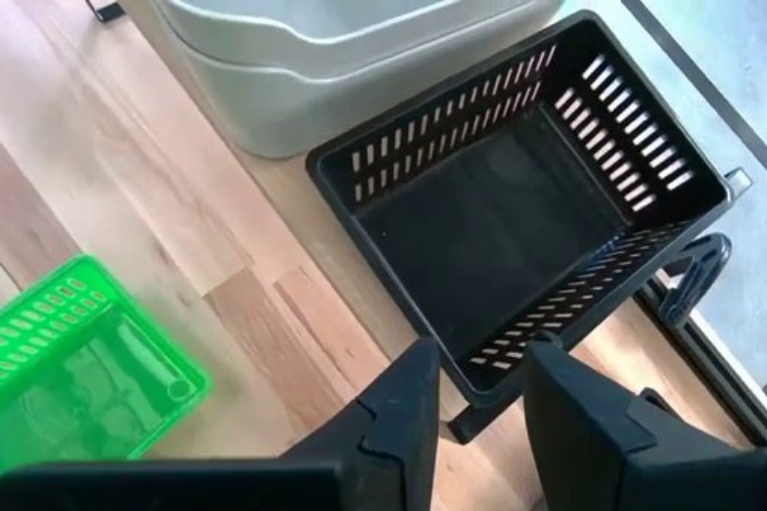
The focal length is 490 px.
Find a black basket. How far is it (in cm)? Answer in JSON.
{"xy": [526, 187], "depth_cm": 25.1}
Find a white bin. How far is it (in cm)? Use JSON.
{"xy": [282, 107], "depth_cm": 17.6}
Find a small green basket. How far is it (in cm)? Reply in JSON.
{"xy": [74, 383], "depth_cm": 32.0}
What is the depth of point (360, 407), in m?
0.072
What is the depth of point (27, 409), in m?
0.311
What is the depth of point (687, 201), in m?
0.233
